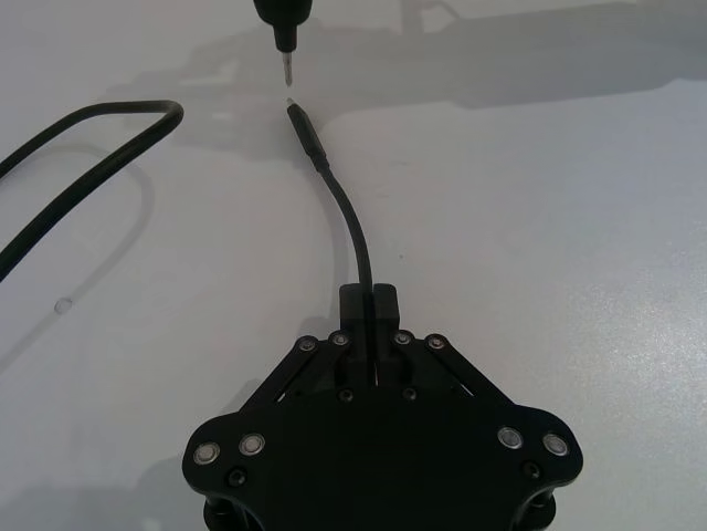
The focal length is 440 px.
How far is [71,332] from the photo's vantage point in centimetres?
20.2

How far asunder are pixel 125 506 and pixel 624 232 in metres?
0.260

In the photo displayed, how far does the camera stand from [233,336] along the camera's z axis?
0.200 metres

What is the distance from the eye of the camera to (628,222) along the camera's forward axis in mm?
221

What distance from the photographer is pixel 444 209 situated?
22.4 cm

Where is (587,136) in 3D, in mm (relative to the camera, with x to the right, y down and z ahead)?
(131, -73, 240)

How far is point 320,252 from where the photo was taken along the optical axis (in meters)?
0.217

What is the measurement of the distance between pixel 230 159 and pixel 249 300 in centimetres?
8.3

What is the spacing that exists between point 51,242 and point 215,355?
0.356 feet

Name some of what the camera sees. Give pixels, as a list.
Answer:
- cord [356,238]

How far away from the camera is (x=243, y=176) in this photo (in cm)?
23.4

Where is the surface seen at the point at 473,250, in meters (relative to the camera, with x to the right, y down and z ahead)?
(0.060, -0.008, 0.216)

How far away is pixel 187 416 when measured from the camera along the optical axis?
0.187 meters

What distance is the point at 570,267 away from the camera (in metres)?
0.213

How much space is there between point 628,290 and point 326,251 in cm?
14.8
